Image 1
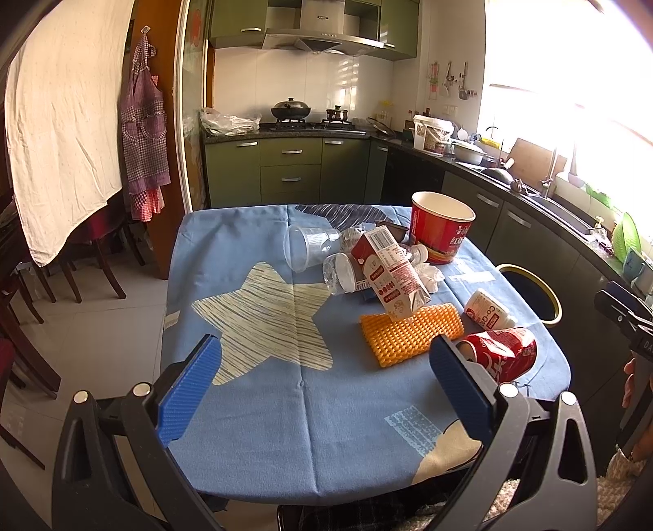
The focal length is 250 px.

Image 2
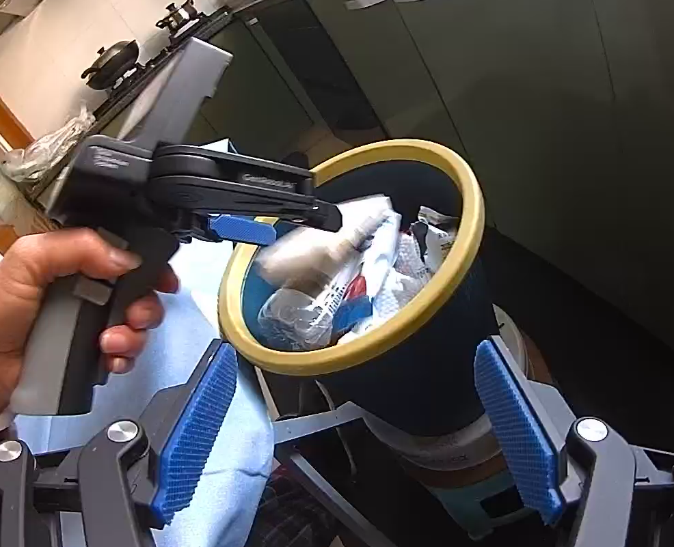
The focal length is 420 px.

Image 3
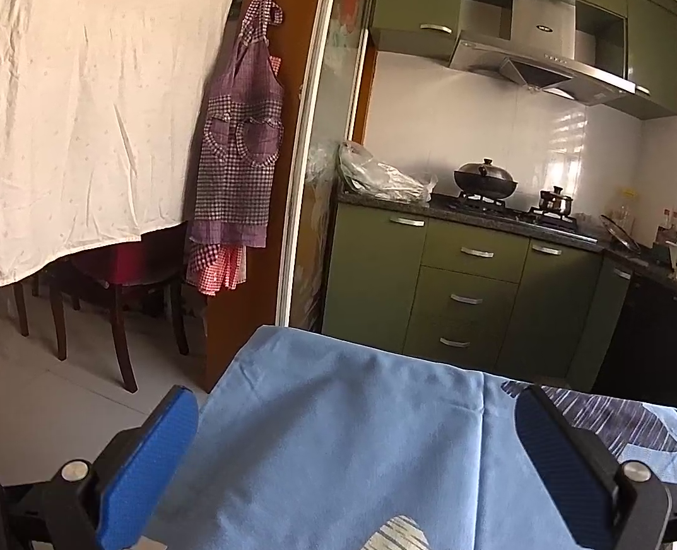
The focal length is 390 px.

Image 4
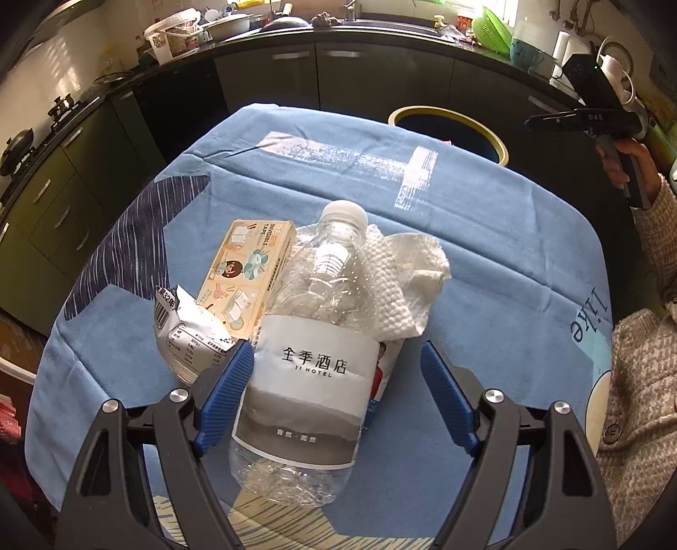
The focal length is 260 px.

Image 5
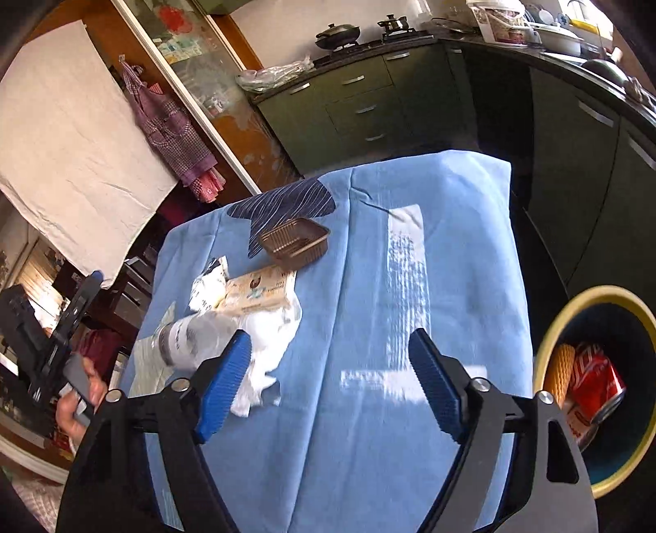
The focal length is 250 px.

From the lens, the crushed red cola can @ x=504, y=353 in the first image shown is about 8.5 inches away.
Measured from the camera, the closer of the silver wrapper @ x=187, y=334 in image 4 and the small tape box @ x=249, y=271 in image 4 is the silver wrapper.
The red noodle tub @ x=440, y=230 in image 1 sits 16.0 inches from the camera.
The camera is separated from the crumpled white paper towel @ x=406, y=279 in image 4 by 6.1 inches.
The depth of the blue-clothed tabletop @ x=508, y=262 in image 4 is 7.7 inches.
